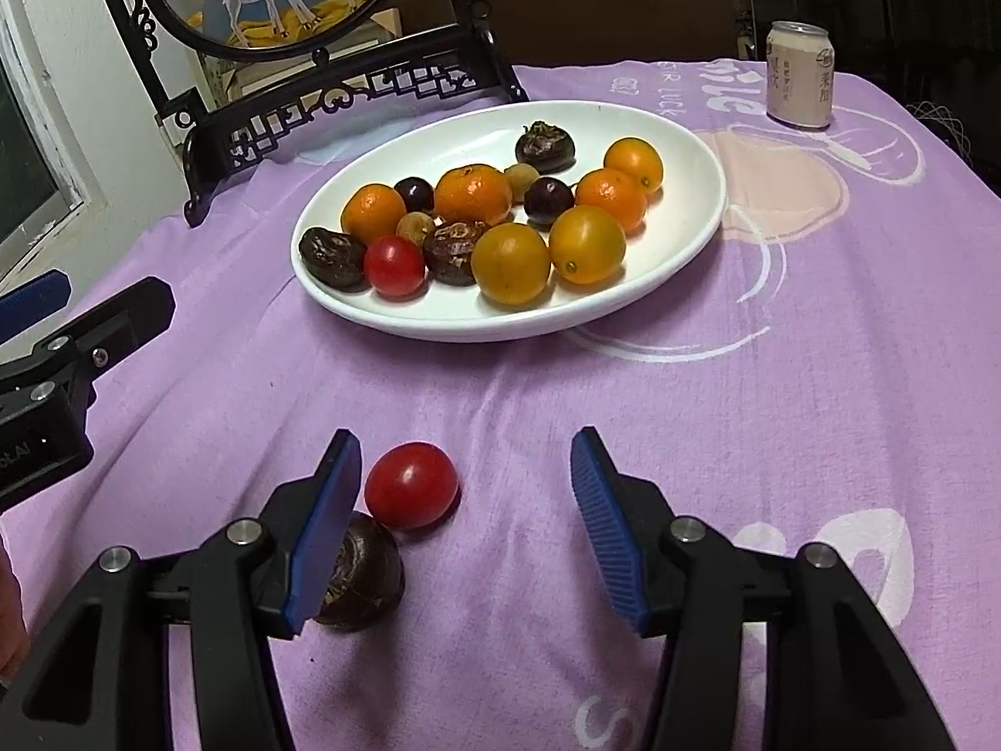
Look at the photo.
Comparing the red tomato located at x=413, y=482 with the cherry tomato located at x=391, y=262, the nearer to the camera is the red tomato.
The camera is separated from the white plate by 23.6 cm.
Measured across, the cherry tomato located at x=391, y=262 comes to 3.1 cm.
